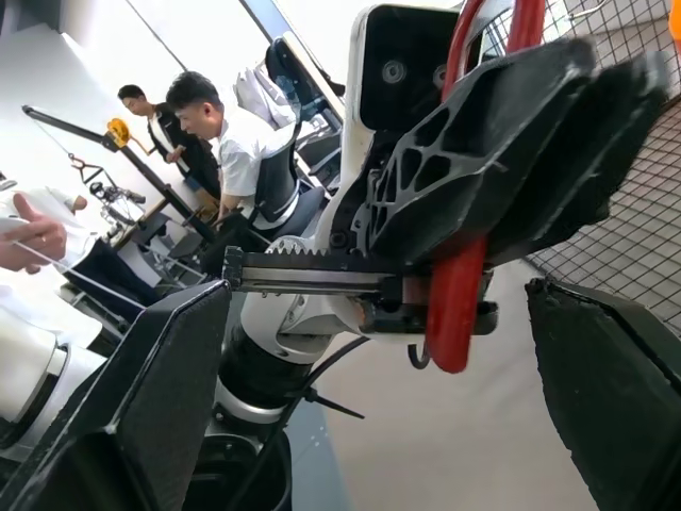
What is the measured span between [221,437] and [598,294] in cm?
25.3

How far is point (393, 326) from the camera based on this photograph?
105mm

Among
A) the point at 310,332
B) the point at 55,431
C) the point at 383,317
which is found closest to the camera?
the point at 55,431

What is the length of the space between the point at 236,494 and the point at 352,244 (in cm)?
22.3

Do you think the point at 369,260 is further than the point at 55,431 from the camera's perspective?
Yes

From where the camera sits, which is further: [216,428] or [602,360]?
[216,428]

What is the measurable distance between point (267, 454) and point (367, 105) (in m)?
0.234

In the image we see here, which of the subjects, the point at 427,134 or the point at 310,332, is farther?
the point at 310,332

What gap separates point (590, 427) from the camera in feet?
0.240

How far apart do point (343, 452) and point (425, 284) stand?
0.249 metres

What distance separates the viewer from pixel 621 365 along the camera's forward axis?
0.066 m

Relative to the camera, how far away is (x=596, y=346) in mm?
72

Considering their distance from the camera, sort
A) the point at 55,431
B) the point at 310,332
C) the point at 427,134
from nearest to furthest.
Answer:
the point at 55,431
the point at 427,134
the point at 310,332

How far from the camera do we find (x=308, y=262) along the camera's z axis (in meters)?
0.109

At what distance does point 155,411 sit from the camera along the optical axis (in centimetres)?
6.3

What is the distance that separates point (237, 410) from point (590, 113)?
25.8cm

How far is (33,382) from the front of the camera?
239 millimetres

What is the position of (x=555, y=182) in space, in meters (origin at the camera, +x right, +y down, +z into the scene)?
(0.036, -0.011, 0.067)

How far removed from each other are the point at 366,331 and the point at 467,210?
0.170ft

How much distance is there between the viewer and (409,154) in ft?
0.273

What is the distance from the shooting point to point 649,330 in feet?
0.218

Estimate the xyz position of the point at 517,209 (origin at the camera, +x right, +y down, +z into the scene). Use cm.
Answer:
(3.2, -0.8, 7.5)

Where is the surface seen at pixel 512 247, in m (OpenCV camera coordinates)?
(0.035, -0.001, 0.082)
